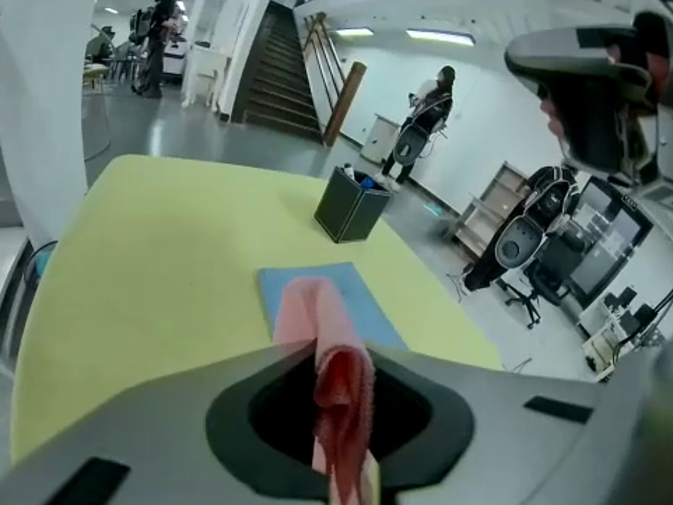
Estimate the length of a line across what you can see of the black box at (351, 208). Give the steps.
Physical span ≈ 10.9 cm
Edge pixels: (325, 193), (375, 222)
Apparent span = √((375 - 325)² + (222 - 193)²) = 58 px
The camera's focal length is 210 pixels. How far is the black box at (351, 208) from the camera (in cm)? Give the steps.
Depth = focal length · physical span / apparent span = 210 · 10.9 / 58 = 39.5 cm
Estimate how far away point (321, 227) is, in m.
0.42
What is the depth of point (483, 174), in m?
2.47
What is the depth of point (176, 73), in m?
2.61
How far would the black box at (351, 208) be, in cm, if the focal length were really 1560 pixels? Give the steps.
Depth = focal length · physical span / apparent span = 1560 · 10.9 / 58 = 293.2 cm
